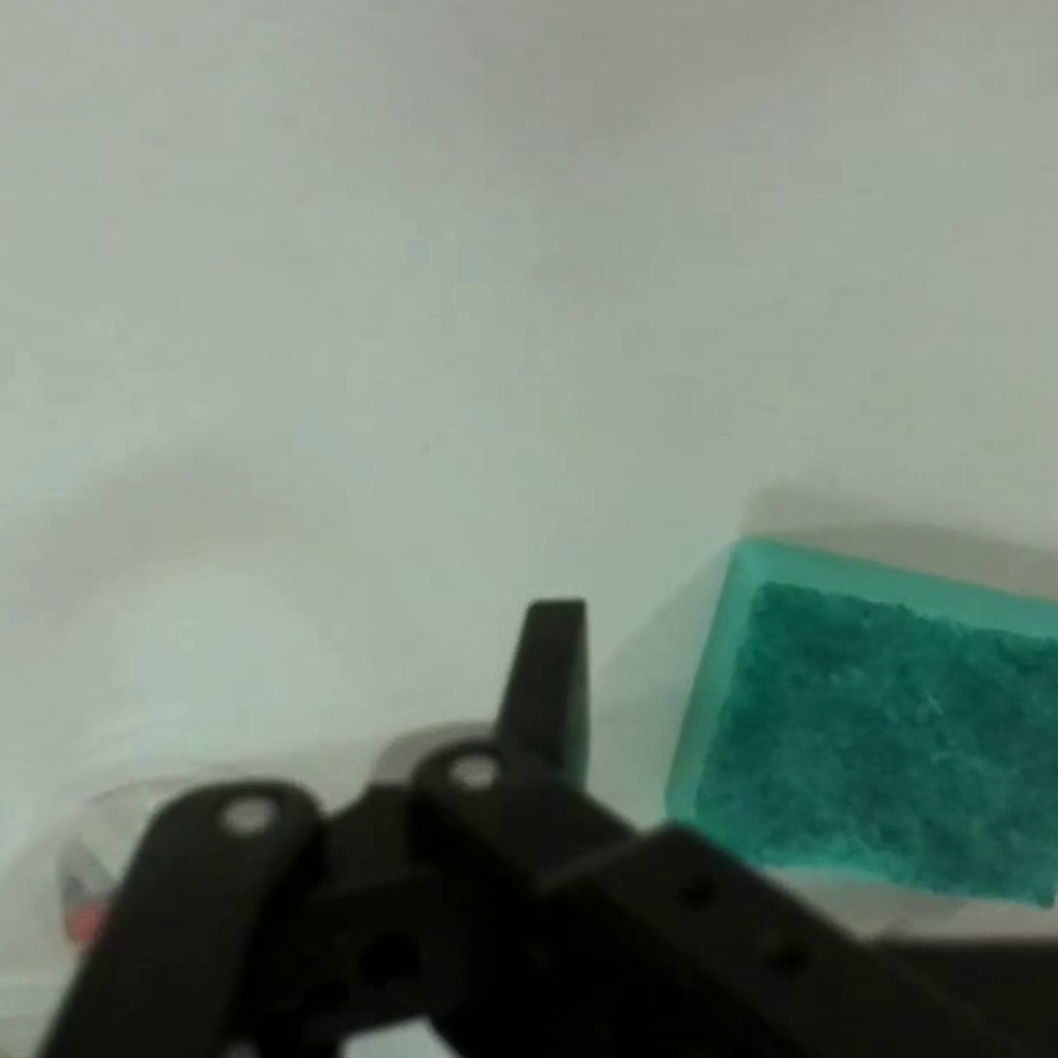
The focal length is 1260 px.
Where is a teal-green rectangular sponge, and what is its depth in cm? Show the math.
Location: (910, 705)
Endpoints: (880, 879), (940, 578)
Size in the image = √((940 − 880)² + (879 − 578)²) = 307 px
Physical size ≈ 5.9 cm
Distance from the camera = focal length × physical size ÷ size in the image = 1260 × 5.9 ÷ 307 = 24.2 cm
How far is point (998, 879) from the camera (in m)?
0.247
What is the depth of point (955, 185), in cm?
21.4
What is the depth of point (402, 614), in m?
0.228
